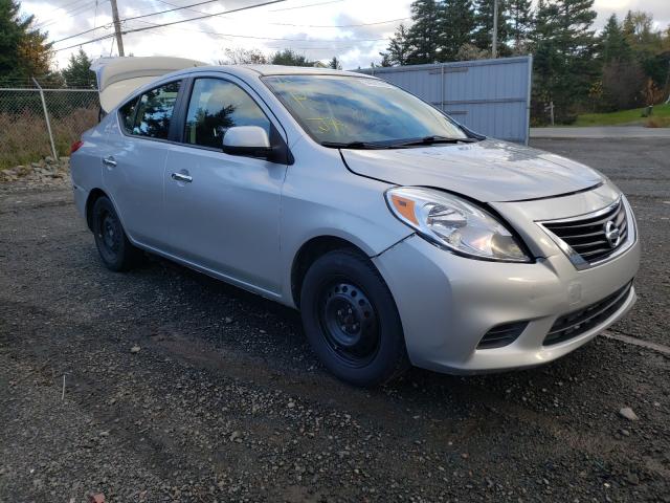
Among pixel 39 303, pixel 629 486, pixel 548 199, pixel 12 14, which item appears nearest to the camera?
pixel 629 486

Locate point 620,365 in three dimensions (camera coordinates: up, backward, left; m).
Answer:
(-0.63, -2.99, -1.58)

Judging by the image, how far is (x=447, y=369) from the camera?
94.7 inches

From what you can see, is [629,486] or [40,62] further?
[40,62]

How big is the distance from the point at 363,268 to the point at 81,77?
128ft

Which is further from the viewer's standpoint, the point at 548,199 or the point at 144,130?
the point at 144,130

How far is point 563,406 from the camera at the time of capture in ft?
8.61

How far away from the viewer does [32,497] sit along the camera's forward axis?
83.7 inches

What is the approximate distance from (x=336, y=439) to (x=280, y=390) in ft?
1.73

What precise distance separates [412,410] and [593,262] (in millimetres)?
1101

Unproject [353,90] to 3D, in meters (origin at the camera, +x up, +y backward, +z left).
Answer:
(1.10, -3.70, -0.13)

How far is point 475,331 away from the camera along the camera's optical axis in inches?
90.7

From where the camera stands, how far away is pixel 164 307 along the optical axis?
4.09 metres

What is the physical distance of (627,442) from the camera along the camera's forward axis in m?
2.34

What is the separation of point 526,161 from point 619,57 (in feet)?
196

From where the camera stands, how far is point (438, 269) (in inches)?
89.8

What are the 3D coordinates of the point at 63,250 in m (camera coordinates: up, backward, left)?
(0.01, -5.90, 2.97)

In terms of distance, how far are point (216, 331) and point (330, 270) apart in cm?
125

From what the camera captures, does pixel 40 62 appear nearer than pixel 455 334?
No

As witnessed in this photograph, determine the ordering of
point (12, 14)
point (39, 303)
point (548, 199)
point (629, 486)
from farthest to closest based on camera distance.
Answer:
point (12, 14) > point (39, 303) > point (548, 199) > point (629, 486)

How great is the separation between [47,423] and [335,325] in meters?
1.49

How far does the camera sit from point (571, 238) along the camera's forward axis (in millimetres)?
2461

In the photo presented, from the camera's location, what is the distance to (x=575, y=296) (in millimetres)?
2396
